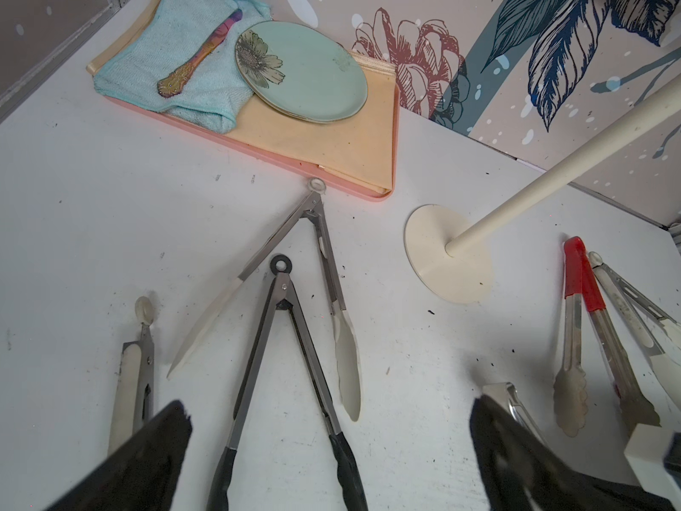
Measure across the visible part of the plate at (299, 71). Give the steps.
Actual size ≈ 19.6 cm
Edge pixels: (239, 37), (360, 107)
Size in pixels = √((360 - 239)² + (107 - 37)²) = 140 px
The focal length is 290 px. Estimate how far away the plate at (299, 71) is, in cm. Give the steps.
Depth = focal length × actual size / size in pixels = 290 × 19.6 / 140 = 40.6 cm
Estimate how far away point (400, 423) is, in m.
0.283
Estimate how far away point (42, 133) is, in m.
0.287
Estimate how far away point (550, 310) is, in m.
0.418
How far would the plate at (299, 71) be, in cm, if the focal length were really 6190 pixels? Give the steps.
Depth = focal length × actual size / size in pixels = 6190 × 19.6 / 140 = 866.6 cm
